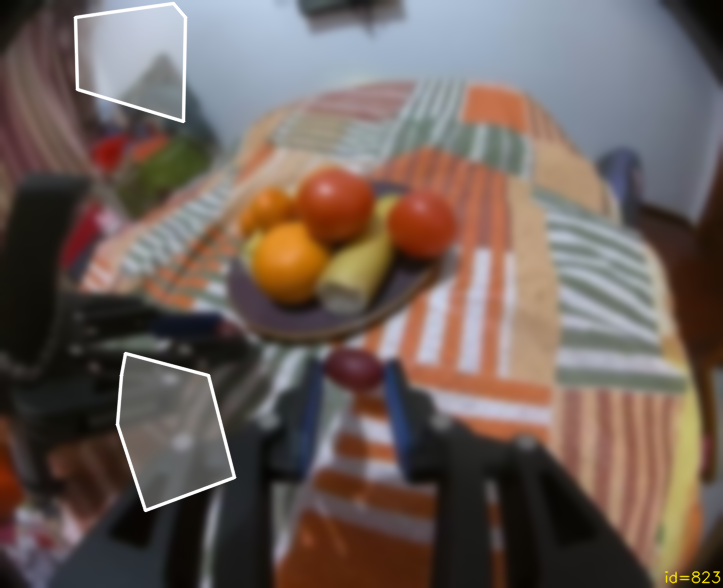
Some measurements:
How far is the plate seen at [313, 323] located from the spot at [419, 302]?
71 millimeters
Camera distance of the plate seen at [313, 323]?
187 millimeters
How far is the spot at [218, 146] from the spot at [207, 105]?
272 millimeters
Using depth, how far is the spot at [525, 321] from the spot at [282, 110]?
547 millimeters
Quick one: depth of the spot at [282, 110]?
459 millimeters
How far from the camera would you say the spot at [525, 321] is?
153 millimeters
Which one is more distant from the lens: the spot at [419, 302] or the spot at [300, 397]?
The spot at [419, 302]
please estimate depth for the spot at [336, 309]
188 millimeters
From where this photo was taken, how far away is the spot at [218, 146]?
1340 millimeters
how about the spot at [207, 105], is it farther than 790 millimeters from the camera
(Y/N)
Y
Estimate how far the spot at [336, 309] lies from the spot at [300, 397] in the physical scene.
102 millimeters
